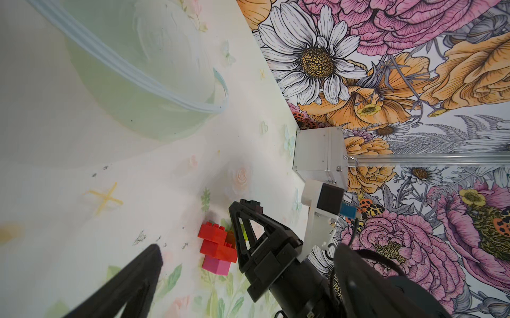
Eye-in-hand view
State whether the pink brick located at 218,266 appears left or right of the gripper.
left
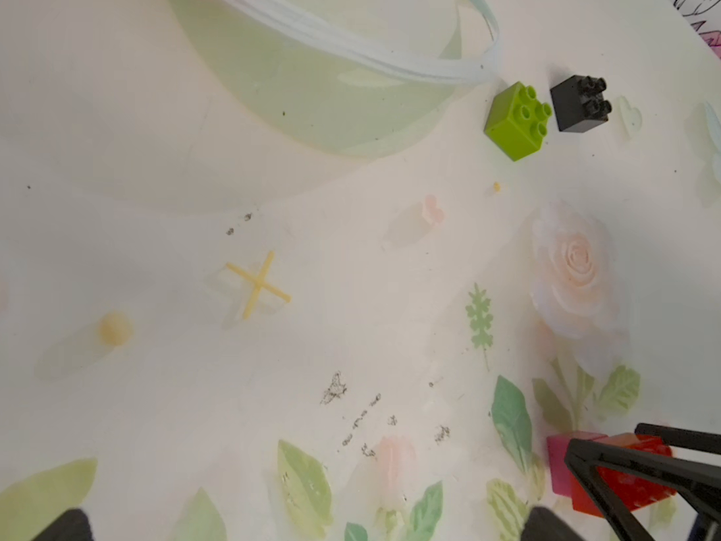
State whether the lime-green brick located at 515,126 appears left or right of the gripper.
right
